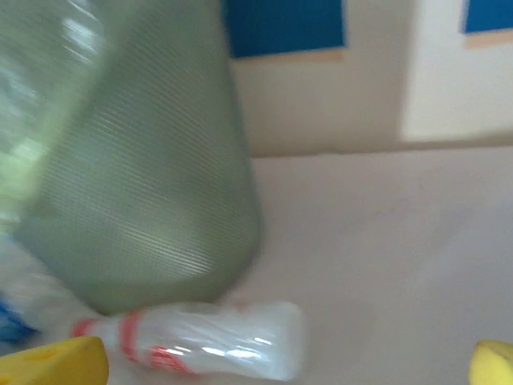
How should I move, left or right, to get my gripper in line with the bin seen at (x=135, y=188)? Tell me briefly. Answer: From the hand's current position, the bin seen at (x=135, y=188) is to the left.
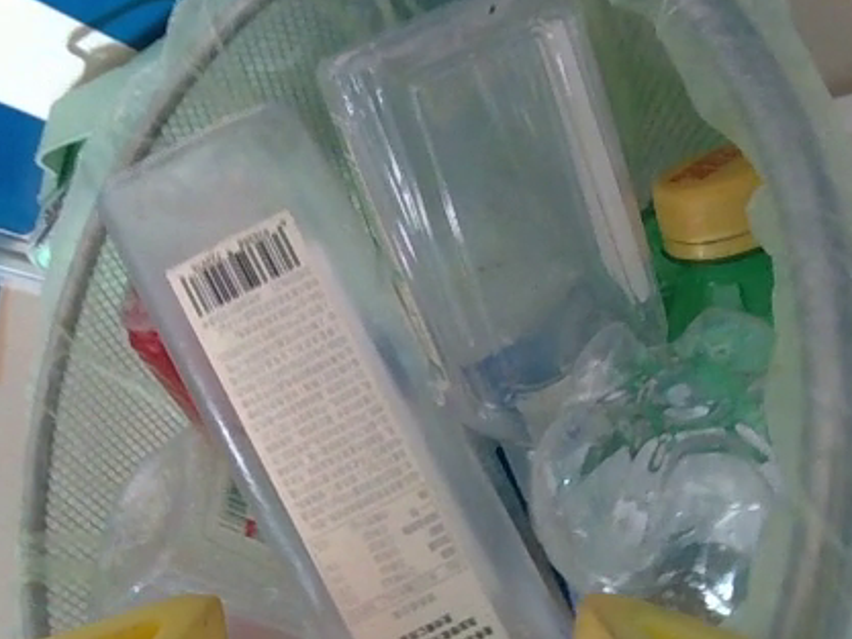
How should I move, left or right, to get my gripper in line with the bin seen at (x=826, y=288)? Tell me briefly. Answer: From the hand's current position, the bin seen at (x=826, y=288) is to the right.
